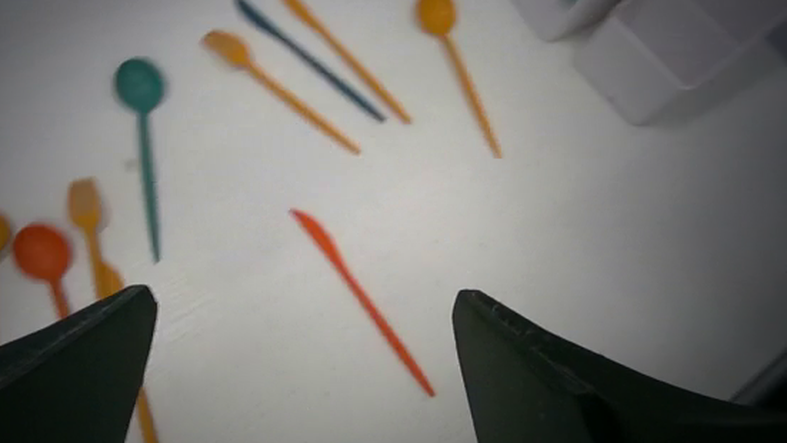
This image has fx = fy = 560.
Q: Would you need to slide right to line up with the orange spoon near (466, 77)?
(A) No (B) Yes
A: (B) Yes
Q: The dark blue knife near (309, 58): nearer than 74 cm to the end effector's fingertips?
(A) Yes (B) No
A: (A) Yes
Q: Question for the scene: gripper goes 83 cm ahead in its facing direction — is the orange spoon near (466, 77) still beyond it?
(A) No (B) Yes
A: (A) No
